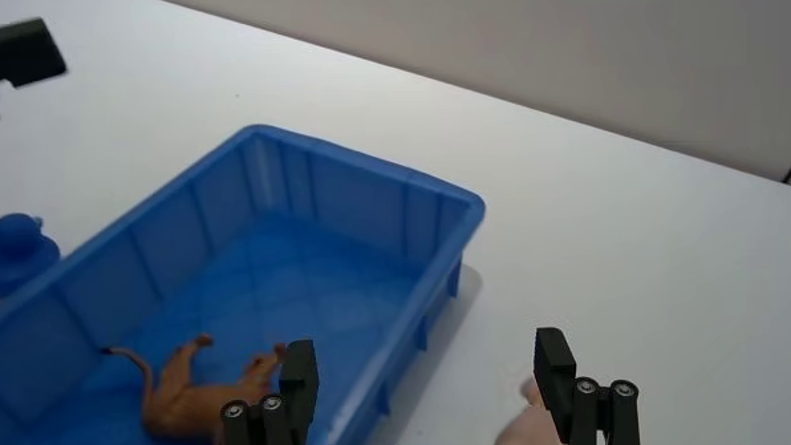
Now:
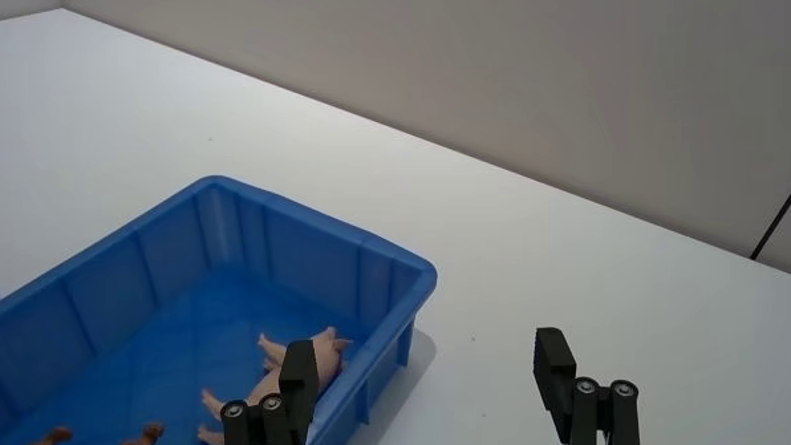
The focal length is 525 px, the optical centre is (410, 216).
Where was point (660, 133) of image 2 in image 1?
[691, 62]
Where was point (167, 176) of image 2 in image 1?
[201, 132]
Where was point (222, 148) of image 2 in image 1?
[250, 103]
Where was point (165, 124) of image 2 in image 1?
[191, 82]
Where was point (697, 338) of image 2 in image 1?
[735, 260]
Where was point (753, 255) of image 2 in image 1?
[785, 179]
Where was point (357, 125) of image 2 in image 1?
[381, 74]
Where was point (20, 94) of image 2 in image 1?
hidden
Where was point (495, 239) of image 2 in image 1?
[529, 177]
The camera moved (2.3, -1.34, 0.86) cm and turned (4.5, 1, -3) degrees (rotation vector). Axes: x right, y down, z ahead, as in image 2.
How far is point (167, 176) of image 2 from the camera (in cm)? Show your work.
Same point in image 1: (201, 132)
Lens distortion: small
Corrected for the turn = (201, 132) rotated by (-4.5, -1, 3) degrees = (196, 162)
Shift in x = 196 - 167 = 29 px
Pixels from centre = 196 - 410 = -214 px
Depth = (focal length * move right - pixels from centre * move ahead) / shift = (525 * 2.3 - (-214) * 0.86) / 29 = (1207.5 - (-184.04)) / 29 = 1391.54 / 29 = 48.0 cm
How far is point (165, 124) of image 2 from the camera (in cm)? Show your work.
Same point in image 1: (191, 82)
Lens distortion: small
Corrected for the turn = (191, 82) rotated by (-4.5, -1, 3) degrees = (190, 113)
Shift in x = 190 - 165 = 25 px
Pixels from centre = 190 - 410 = -220 px
Depth = (focal length * move right - pixels from centre * move ahead) / shift = (525 * 2.3 - (-220) * 0.86) / 25 = (1207.5 - (-189.2)) / 25 = 1396.7 / 25 = 55.9 cm
